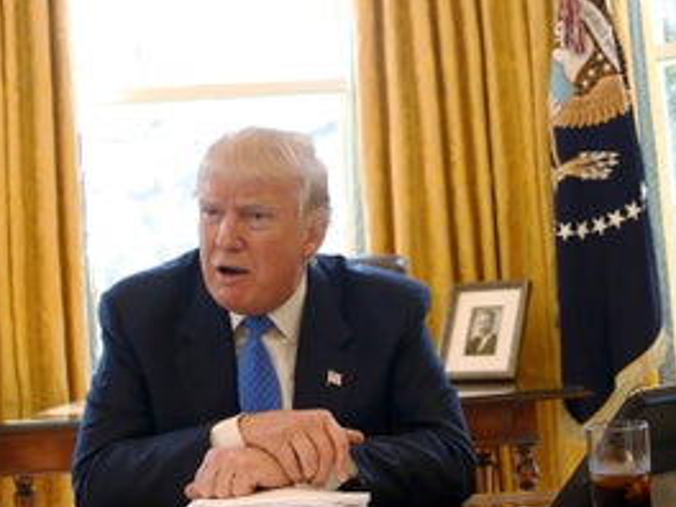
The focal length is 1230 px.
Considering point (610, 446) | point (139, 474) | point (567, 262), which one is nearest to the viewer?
point (610, 446)

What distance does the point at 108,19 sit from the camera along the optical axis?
145 inches

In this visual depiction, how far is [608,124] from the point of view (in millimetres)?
3288

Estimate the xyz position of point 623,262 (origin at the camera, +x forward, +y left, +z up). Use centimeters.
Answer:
(330, -75, -2)

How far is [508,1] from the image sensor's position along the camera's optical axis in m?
3.48

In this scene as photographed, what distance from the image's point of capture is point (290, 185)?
1.97 meters

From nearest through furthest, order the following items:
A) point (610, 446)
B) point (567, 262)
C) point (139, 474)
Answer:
point (610, 446) < point (139, 474) < point (567, 262)

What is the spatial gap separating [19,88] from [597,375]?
5.78ft

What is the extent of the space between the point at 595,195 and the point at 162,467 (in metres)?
1.87

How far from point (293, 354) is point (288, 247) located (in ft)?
0.62

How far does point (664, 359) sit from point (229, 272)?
179 centimetres

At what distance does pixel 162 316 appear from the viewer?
2017 mm

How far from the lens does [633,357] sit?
3.31 m

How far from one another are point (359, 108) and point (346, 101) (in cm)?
21

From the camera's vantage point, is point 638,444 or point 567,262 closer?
point 638,444

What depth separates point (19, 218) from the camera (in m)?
3.37

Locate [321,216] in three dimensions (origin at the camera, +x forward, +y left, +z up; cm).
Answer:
(208, 3, 6)

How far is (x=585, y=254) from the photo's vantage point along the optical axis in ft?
10.9

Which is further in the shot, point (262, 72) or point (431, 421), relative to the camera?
point (262, 72)

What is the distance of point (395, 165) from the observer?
347 centimetres

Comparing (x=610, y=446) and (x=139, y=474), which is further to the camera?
(x=139, y=474)

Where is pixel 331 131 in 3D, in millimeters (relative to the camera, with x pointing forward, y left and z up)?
(3741, 21, 372)

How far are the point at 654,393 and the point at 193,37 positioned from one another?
2.48 m
